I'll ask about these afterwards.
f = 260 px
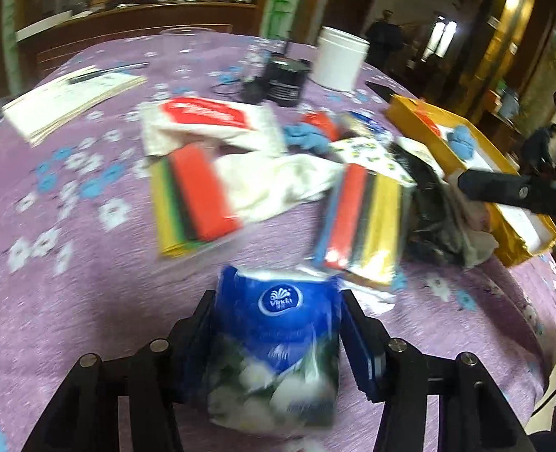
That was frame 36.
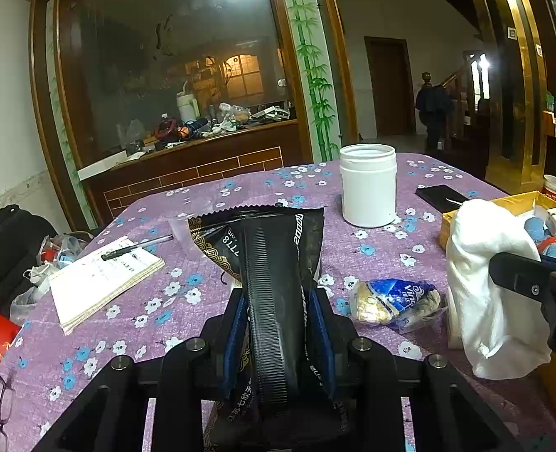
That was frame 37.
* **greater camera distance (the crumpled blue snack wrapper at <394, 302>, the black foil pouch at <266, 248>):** The crumpled blue snack wrapper.
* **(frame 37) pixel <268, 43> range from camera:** 103.0cm.
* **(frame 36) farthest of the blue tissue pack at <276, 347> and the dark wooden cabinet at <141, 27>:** The dark wooden cabinet.
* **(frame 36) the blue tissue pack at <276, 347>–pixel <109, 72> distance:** 45.2cm.
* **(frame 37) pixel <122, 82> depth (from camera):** 106.2cm.
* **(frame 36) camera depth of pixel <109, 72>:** 29.4cm.
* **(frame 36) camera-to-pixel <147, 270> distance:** 13.2cm.
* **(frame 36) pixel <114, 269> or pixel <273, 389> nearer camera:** Pixel <273, 389>.
